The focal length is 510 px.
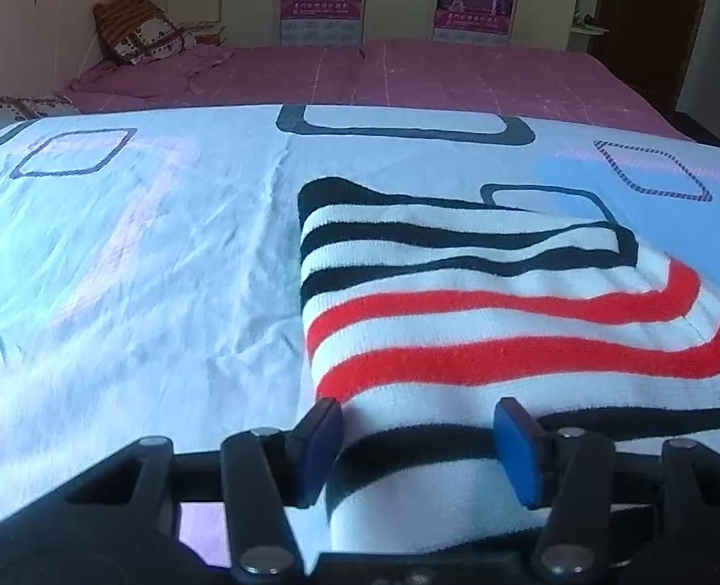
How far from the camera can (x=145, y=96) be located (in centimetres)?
125.2

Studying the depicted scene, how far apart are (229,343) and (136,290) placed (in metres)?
0.073

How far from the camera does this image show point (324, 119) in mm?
480

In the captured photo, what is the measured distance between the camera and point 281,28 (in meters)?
2.200

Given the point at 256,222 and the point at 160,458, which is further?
the point at 256,222

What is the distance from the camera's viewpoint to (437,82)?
1.332 metres

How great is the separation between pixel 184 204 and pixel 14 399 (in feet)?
0.616

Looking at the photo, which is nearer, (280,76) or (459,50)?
(280,76)

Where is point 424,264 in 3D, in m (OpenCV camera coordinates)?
(0.029, -0.012, 0.225)

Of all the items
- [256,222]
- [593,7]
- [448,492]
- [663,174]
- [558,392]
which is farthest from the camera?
[593,7]

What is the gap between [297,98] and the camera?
1314 millimetres

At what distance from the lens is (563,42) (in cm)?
230.0

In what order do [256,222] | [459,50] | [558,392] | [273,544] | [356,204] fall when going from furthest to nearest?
[459,50] → [256,222] → [356,204] → [558,392] → [273,544]

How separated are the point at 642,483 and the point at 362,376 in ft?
0.333

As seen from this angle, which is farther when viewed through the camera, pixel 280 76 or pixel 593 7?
pixel 593 7

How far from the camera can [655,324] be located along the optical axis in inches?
7.83

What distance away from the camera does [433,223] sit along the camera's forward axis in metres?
0.258

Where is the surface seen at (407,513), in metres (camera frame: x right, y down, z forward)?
(0.012, 0.061, 0.131)

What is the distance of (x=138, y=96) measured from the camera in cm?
124.4

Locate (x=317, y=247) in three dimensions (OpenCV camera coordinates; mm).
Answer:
(-20, -21, 244)

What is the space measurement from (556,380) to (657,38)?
138.88 inches

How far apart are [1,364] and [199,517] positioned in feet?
0.466

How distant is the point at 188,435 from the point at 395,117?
0.391m
